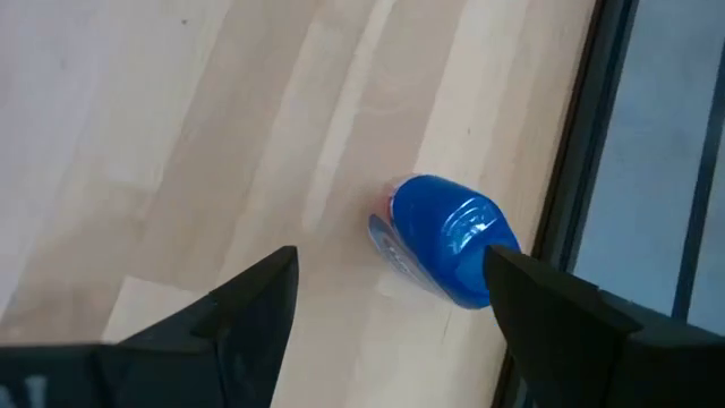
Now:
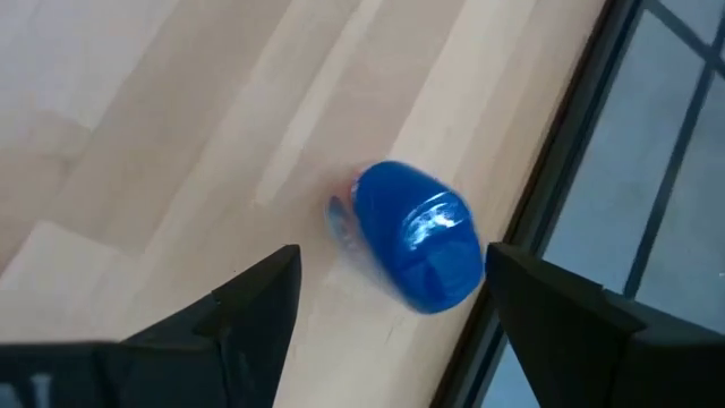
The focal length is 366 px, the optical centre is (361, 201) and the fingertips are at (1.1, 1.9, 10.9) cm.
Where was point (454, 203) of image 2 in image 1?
[485, 205]
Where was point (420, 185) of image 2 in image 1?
[452, 194]
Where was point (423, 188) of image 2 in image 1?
[454, 196]
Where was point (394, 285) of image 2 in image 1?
[440, 288]
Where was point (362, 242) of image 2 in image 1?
[405, 251]
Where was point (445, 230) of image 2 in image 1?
[481, 231]
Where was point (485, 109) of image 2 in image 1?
[500, 104]
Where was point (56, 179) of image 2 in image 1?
[132, 238]
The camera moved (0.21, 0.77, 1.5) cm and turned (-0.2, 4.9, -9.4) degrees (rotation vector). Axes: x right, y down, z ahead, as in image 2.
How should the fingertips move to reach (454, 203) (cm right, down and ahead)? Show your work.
In image 1: (485, 205)
Lens distortion: small
Corrected for the turn = (485, 205) rotated by (0.2, -4.9, 9.4) degrees = (449, 221)
Shift in y = 221 - 203 = 18 px
Pixels from centre = 221 - 201 = 20 px
Depth = (focal length × move down - pixels from centre × move ahead) / shift = (366 × 0.77 - 20 × 1.5) / 18 = (281.82 - 30) / 18 = 251.82 / 18 = 14.0 cm
Right of the camera = (x - centre x) × depth / focal length = (454 - 361) × 14.0 / 366 = 3.6 cm
Down from the camera = (y - centre y) × depth / focal length = (203 - 201) × 14.0 / 366 = 0.1 cm
From the fingertips = (right, down, depth) - fingertips = (3.6, 0.1, 14.0) - (1.1, 1.9, 10.9) = (2.5, -1.8, 3.1) cm
Between the fingers? no
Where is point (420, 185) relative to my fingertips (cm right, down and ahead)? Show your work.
In image 1: (452, 194)
Lens distortion: small
Corrected for the turn = (452, 194) rotated by (0.2, -4.9, 9.4) degrees = (420, 205)
Shift in y = 205 - 185 = 20 px
Pixels from centre = 205 - 201 = 4 px
Depth = (focal length × move down - pixels from centre × move ahead) / shift = (366 × 0.77 - 4 × 1.5) / 20 = (281.82 - 6) / 20 = 275.82 / 20 = 13.8 cm
Right of the camera = (x - centre x) × depth / focal length = (420 - 361) × 13.8 / 366 = 2.2 cm
Down from the camera = (y - centre y) × depth / focal length = (185 - 201) × 13.8 / 366 = -0.6 cm
From the fingertips = (right, down, depth) - fingertips = (2.2, -0.6, 13.8) - (1.1, 1.9, 10.9) = (1.1, -2.5, 2.9) cm
Between the fingers? no
